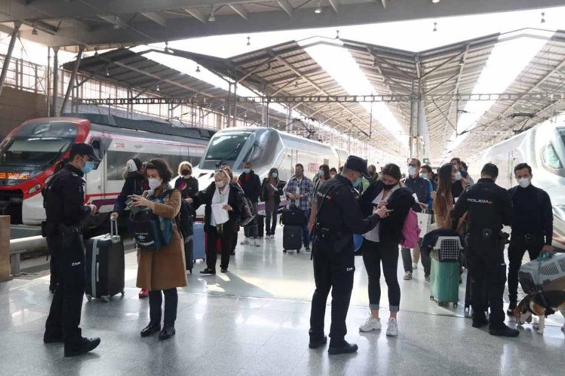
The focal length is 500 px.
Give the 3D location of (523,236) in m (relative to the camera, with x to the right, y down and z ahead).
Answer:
(2.54, 0.52, 5.26)

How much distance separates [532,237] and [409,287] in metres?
1.71

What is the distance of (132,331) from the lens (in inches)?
180

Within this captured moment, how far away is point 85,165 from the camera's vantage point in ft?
13.7

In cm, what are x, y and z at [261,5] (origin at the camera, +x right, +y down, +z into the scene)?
(-74, -630, 1710)

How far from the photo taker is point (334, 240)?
4.09 meters

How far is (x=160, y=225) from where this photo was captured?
419 centimetres

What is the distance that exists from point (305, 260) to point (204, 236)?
5.54ft

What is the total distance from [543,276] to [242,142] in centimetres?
992

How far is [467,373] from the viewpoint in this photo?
3772 mm

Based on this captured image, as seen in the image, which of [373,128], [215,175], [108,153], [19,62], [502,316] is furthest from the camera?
[373,128]

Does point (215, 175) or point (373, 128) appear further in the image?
point (373, 128)

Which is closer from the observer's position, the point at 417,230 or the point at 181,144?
the point at 417,230

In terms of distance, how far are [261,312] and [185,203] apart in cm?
142

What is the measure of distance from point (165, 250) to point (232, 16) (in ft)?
50.3

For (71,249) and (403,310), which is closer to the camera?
(71,249)

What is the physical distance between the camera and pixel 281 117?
3866 centimetres

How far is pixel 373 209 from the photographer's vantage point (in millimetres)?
4718

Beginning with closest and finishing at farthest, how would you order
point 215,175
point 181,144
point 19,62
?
1. point 215,175
2. point 181,144
3. point 19,62

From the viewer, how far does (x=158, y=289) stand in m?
4.32

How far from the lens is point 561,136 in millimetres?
8768

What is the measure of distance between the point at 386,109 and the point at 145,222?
33.5 m

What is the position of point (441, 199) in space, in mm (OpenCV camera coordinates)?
(1893, 131, 5927)
